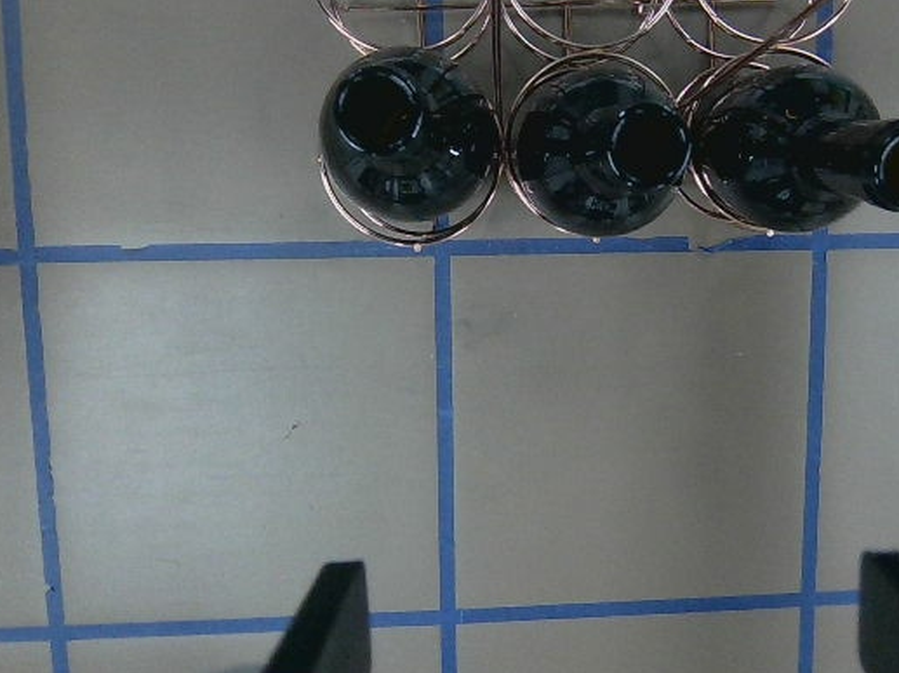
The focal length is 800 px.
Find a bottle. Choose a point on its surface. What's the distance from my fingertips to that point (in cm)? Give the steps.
Where the fingertips would meet: pixel (609, 573), depth ≈ 16.0 cm
Bottle: pixel (797, 146), depth ≈ 32.1 cm
Forward = object depth − fingertip depth = 32.1 − 16.0 = 16.1 cm
Right of the fingertips ≈ 8.6 cm
Down from the fingertips ≈ -11.0 cm
Total distance = √(forward² + right² + down²) = √(16.1² + 8.6² + (-11.0)²) = 21.3 cm
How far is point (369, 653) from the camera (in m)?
0.147
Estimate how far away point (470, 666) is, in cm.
52.2
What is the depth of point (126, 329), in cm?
48.2
